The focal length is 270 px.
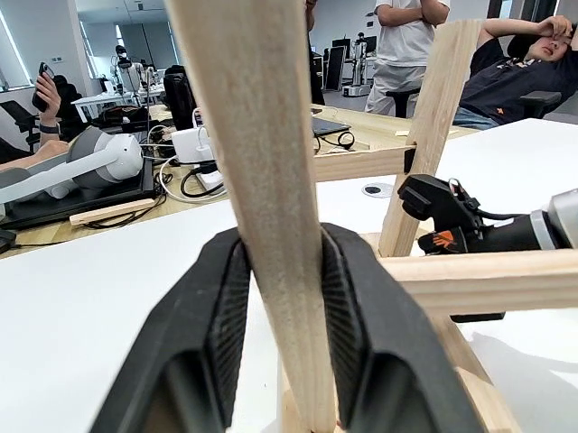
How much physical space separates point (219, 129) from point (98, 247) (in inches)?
14.37

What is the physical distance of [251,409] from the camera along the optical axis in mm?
182

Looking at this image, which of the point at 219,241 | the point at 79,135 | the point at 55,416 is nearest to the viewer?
the point at 219,241

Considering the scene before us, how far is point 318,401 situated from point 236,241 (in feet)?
0.313

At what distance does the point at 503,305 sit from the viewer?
4.68 inches

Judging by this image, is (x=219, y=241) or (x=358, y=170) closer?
(x=219, y=241)

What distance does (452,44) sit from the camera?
19.9 centimetres

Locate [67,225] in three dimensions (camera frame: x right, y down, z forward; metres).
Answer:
(-0.350, 0.002, 0.435)

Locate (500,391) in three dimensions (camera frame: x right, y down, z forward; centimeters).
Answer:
(14.2, 11.2, 18.1)

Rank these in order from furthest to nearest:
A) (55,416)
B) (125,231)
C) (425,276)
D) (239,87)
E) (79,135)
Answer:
(79,135), (125,231), (55,416), (425,276), (239,87)

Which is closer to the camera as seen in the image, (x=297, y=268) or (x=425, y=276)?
(x=297, y=268)

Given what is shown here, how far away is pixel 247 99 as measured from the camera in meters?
0.062

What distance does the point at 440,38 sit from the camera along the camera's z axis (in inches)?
8.43

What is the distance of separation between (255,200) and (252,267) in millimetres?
24

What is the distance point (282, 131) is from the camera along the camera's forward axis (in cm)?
6.6

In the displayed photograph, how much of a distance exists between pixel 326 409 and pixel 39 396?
0.706 feet

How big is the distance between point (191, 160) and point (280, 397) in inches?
19.31

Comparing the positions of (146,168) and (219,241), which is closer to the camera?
(219,241)

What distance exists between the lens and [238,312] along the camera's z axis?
71 millimetres

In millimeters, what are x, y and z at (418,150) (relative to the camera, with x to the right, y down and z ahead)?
(114, -64, 237)

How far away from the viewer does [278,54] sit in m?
0.059

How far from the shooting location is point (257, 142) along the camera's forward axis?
0.066m

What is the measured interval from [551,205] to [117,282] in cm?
37.9
